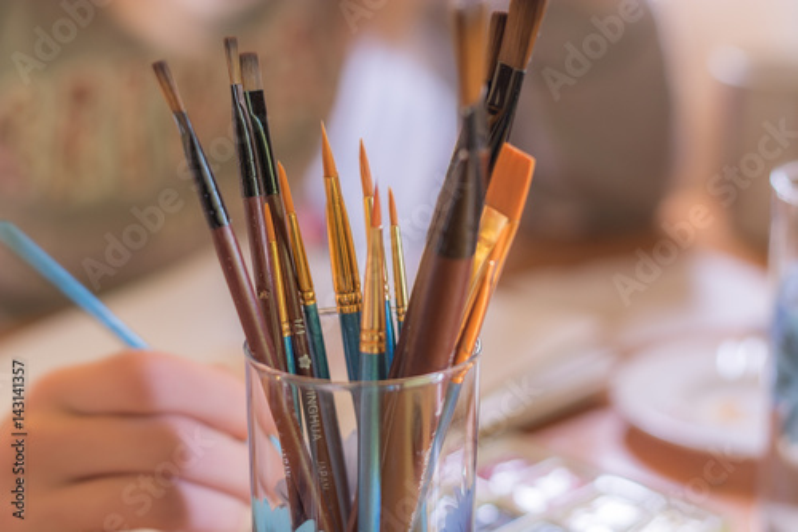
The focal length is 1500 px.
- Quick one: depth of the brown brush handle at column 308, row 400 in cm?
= 50.5
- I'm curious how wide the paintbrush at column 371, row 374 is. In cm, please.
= 0.7
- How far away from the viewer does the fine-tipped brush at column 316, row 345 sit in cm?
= 52.3
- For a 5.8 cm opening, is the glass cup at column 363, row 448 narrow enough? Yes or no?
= No.
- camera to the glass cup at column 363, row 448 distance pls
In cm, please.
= 49.9
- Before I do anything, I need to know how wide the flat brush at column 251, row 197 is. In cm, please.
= 0.6
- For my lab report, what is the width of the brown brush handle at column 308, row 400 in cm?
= 0.9
